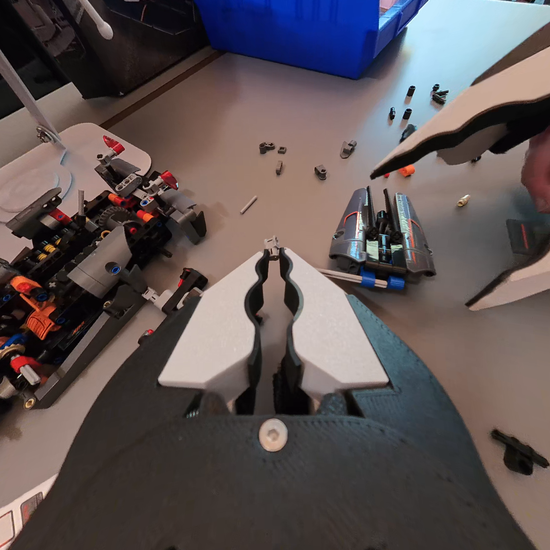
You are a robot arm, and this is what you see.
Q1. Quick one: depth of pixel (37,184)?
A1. 24.7 cm

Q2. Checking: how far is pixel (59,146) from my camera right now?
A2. 28.0 cm

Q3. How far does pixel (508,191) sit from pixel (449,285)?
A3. 11.8 cm

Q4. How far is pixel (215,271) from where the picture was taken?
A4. 19.5 cm

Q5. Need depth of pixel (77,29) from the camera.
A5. 27.9 cm

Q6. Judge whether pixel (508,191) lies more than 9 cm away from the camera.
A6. Yes

